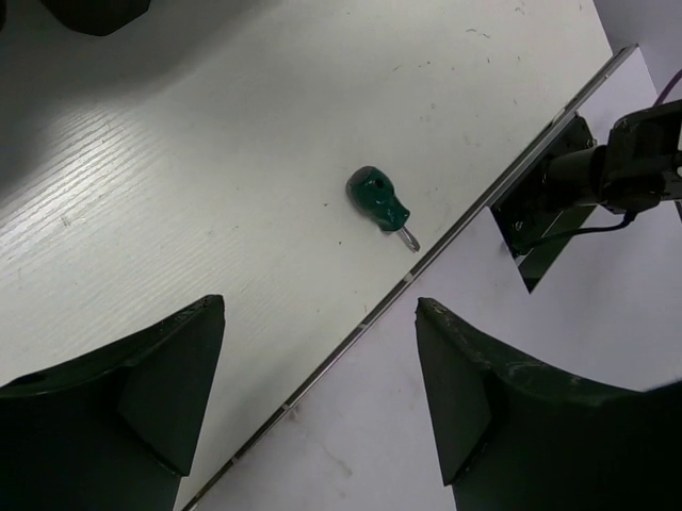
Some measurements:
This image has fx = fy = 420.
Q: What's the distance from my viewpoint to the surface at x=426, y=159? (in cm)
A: About 40.5 cm.
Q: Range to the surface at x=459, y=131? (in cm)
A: About 42.6 cm.
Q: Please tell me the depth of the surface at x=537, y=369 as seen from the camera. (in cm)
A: About 8.2 cm.
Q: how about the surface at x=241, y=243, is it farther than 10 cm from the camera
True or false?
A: True.
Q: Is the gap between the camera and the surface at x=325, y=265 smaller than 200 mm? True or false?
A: False.
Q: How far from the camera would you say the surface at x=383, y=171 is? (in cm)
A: About 38.0 cm.
